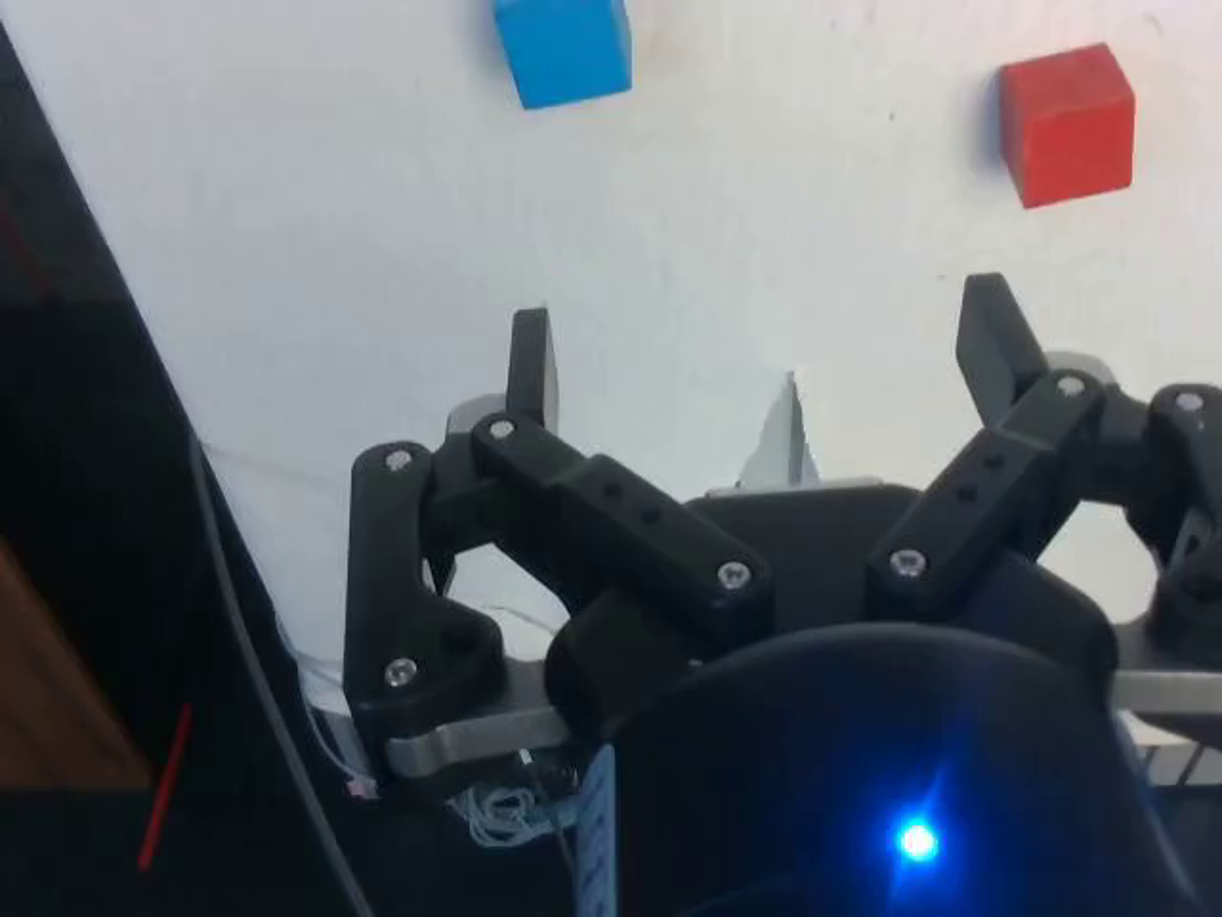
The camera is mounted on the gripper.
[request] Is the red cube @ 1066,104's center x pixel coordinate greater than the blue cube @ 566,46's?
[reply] Yes.
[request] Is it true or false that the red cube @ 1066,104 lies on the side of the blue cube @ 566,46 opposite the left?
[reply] True.
